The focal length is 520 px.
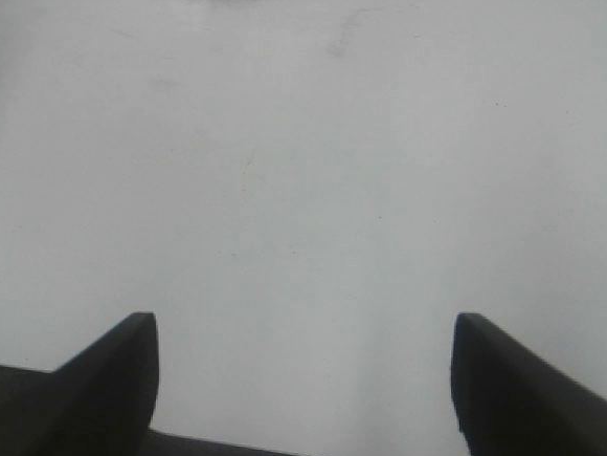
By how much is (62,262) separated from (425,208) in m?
0.253

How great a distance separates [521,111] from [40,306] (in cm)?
37.2

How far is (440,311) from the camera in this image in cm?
34.3

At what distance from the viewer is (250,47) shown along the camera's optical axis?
42.4 cm

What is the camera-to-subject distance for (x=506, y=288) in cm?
34.9

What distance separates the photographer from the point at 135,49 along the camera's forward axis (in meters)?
0.424

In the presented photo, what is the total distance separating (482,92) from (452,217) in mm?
111

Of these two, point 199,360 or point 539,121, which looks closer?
point 199,360

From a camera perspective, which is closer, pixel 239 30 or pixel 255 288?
pixel 255 288

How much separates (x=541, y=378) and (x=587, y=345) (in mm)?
287

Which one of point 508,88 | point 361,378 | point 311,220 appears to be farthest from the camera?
point 508,88

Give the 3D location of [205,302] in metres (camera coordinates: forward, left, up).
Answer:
(0.348, 0.065, -0.049)

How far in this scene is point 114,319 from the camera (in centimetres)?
34.7

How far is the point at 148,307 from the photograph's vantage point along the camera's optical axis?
1.142 ft

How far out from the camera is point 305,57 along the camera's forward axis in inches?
16.52

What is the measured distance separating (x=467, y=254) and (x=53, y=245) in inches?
11.16

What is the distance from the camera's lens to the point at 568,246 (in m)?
0.360

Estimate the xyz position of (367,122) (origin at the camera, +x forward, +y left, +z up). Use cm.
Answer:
(39.7, -4.9, 8.1)

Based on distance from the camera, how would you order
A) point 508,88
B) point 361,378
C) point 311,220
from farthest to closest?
point 508,88 > point 311,220 > point 361,378

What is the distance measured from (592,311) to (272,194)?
227mm

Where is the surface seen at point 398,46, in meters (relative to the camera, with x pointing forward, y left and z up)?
(0.423, -0.077, 0.148)

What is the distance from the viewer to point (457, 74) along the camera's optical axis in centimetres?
41.2

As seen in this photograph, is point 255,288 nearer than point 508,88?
Yes
